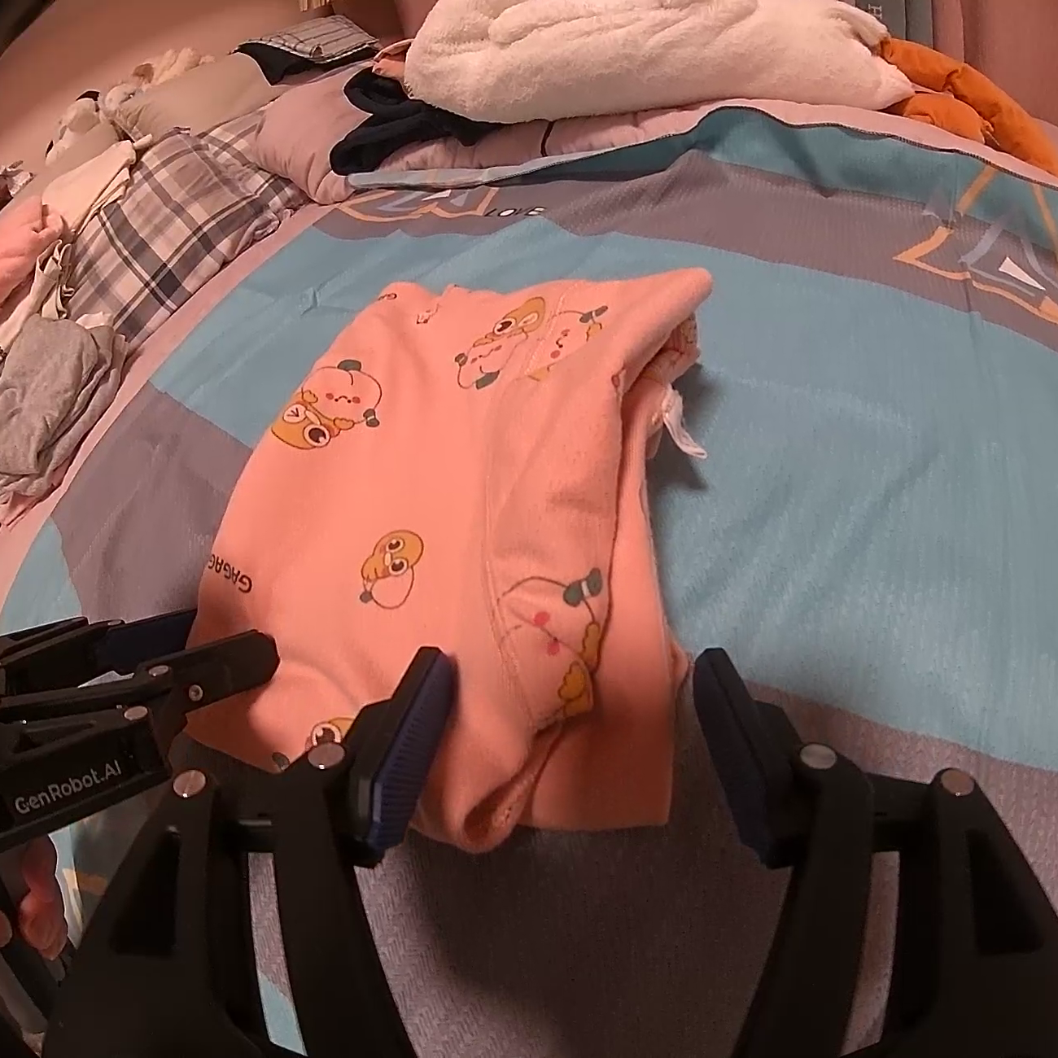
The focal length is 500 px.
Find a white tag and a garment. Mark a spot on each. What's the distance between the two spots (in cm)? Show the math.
White tag: pixel (673, 409), depth ≈ 14.2 cm
Garment: pixel (447, 483), depth ≈ 15.3 cm
Gap across the image ≈ 7.2 cm
Depth gap = 15.3 - 14.2 = 1.1 cm
Straight-line distance = sqrt(gap across the image^2 + depth gap^2) = sqrt(7.2^2 + 1.1^2) = 7.3 cm
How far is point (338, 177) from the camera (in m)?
0.53
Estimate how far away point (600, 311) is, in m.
0.16
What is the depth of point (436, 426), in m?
0.17
